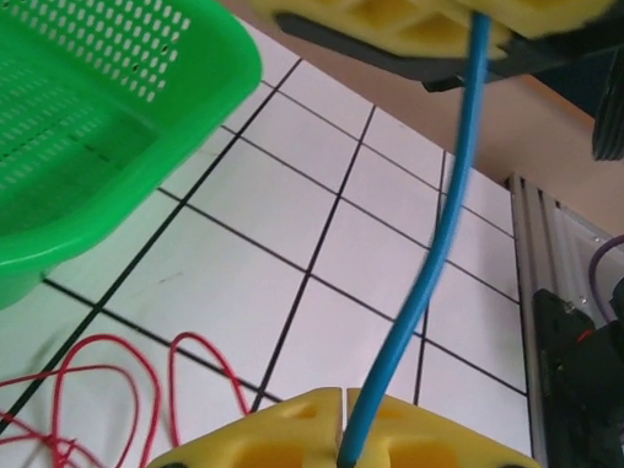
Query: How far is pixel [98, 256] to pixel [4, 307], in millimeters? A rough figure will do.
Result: 58 millimetres
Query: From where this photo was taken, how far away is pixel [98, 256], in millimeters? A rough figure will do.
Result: 285 millimetres
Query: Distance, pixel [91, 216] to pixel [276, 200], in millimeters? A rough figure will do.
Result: 209 millimetres
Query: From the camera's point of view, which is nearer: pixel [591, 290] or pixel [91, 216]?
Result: Pixel [91, 216]
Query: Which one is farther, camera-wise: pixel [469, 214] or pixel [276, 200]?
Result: Pixel [469, 214]
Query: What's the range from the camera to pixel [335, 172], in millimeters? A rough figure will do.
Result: 445 millimetres
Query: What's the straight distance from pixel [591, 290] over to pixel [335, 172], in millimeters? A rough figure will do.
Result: 321 millimetres
